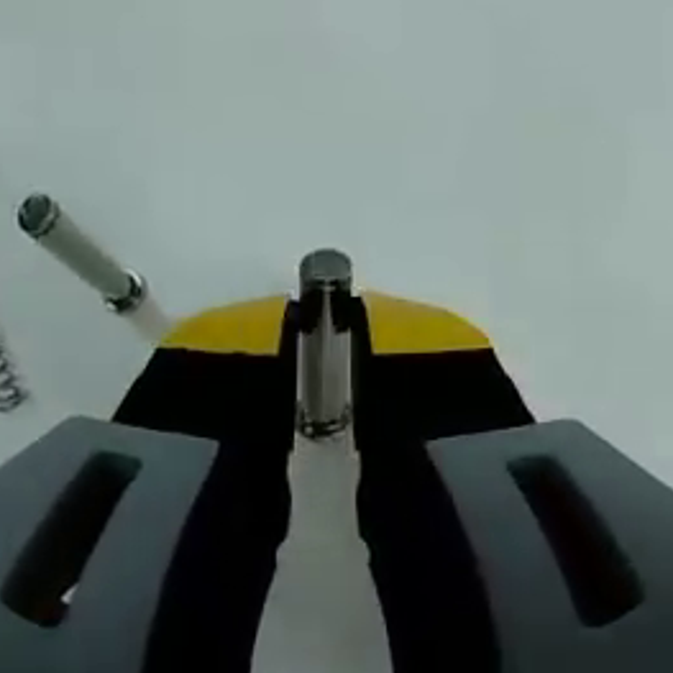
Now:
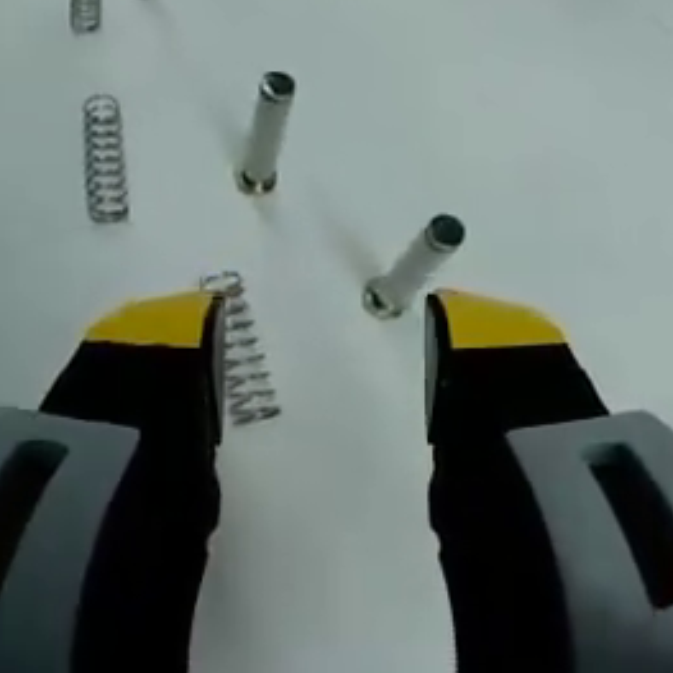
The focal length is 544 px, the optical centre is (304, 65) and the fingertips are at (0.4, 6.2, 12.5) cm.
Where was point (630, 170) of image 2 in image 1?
[563, 26]
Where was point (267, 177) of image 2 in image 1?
[128, 289]
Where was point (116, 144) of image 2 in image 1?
out of view
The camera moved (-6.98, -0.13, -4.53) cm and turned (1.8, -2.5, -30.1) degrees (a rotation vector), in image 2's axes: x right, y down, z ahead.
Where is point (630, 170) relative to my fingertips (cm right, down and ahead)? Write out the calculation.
Match in image 1: (563, 26)
Lens distortion: too large to triangulate
Estimated depth ~ 25.9 cm
Right of the camera ~ 18.1 cm
Down from the camera ~ 5.8 cm
From the fingertips = (right, down, depth) - fingertips = (18.1, 5.8, 25.9) - (0.4, 6.2, 12.5) = (17.7, -0.4, 13.4) cm
Between the fingers? no
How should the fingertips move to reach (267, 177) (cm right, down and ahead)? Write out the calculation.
Match in image 1: (128, 289)
Lens distortion: too large to triangulate
Estimated depth ~ 20.5 cm
Right of the camera = (x - centre x) * depth / focal length = (267 - 304) * 20.5 / 544 = -1.4 cm
Down from the camera = (y - centre y) * depth / focal length = (177 - 65) * 20.5 / 544 = 4.2 cm
From the fingertips = (right, down, depth) - fingertips = (-1.4, 4.2, 20.5) - (0.4, 6.2, 12.5) = (-1.8, -2.0, 8.0) cm
Between the fingers? no
